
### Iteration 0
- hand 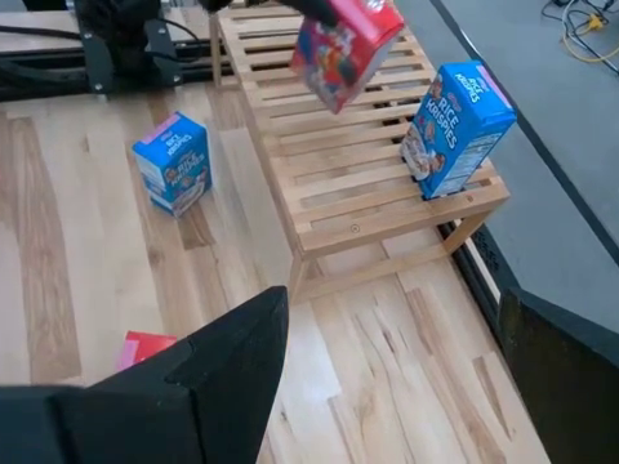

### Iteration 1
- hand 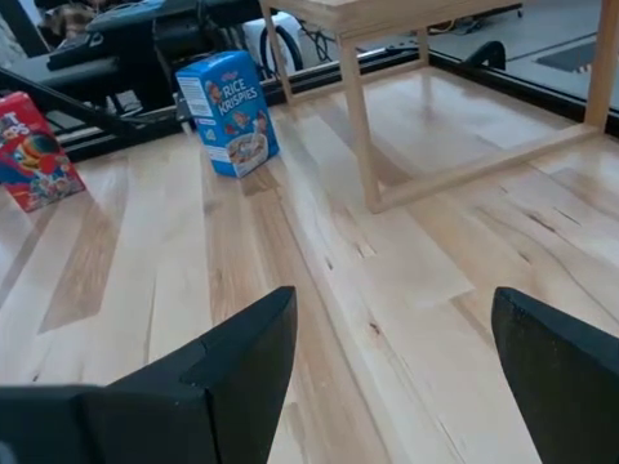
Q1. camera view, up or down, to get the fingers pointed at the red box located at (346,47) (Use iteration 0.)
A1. up

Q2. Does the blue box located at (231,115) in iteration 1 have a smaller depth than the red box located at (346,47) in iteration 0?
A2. no


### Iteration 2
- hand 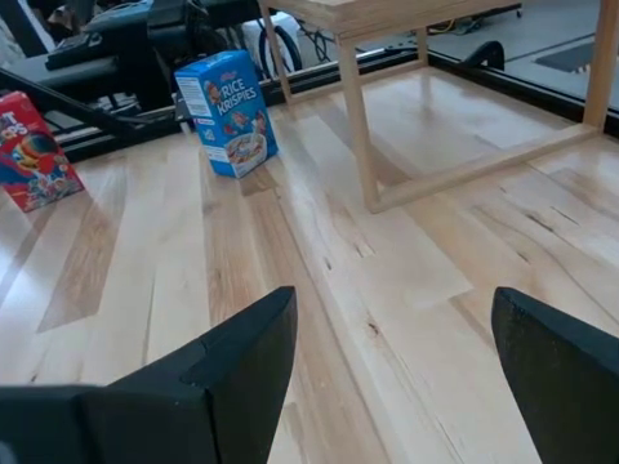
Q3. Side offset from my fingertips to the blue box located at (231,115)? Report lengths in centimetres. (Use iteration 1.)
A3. 14.9 left

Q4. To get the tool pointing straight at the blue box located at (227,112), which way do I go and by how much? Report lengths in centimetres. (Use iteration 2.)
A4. 15.2 left, then 2.2 up

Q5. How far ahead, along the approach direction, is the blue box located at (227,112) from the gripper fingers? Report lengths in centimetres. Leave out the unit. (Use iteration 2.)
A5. 37.6

